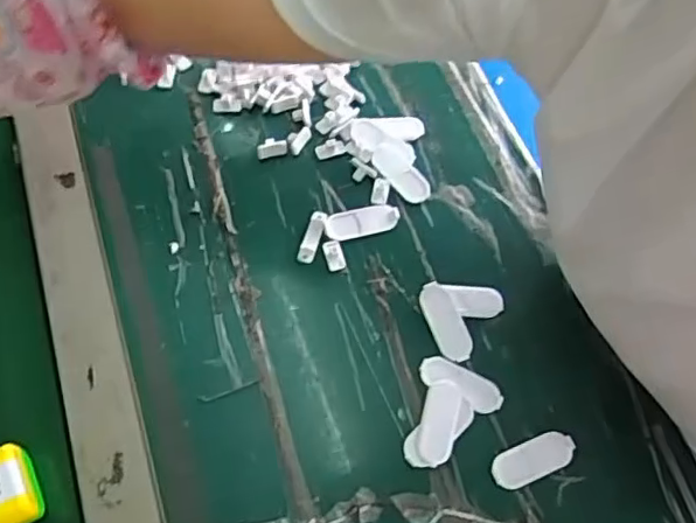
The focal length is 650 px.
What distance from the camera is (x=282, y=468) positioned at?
0.368 meters

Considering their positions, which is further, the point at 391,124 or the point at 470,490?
the point at 391,124

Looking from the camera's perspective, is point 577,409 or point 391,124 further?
point 391,124

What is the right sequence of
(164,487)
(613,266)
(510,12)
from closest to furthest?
(510,12)
(613,266)
(164,487)

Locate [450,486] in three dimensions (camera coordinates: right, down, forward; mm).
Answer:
(57, 126, 367)

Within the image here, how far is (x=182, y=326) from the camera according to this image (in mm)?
401

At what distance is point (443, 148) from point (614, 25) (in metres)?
0.247

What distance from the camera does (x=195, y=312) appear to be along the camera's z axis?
0.407 meters

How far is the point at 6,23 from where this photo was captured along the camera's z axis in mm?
335

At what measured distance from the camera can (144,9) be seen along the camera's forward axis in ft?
1.128

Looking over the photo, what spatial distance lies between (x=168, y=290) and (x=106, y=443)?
9.8 cm

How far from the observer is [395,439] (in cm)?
37.7

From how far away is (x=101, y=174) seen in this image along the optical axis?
451 mm

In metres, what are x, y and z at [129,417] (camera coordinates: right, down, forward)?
(-0.128, 0.091, 0.379)

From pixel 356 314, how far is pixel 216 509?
0.459ft

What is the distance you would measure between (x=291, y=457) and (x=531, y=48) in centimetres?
25.0

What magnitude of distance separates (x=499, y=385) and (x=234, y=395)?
6.23 inches

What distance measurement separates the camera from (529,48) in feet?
0.804

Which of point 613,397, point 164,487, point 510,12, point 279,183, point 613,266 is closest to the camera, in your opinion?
point 510,12

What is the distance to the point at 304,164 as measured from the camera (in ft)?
1.505

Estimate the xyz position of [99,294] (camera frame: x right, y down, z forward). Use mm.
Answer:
(-157, 21, 410)

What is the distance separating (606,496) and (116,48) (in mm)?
369

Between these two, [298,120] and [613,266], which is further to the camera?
[298,120]
